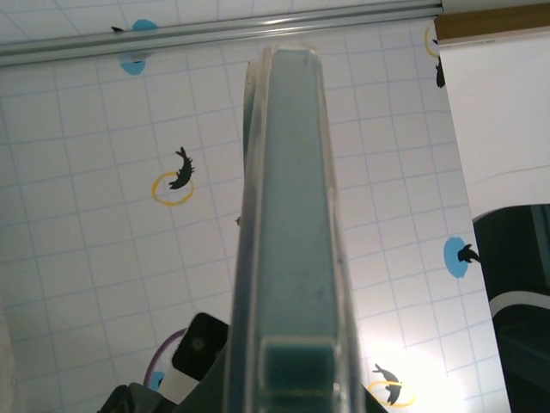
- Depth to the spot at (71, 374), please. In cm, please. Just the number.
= 62.0
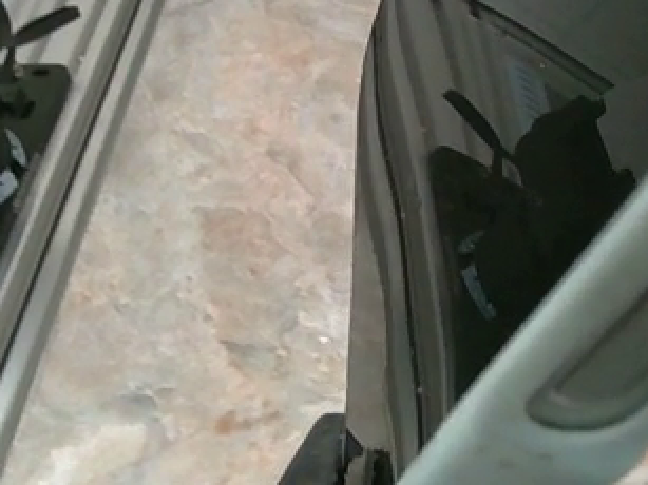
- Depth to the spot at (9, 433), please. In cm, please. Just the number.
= 40.5
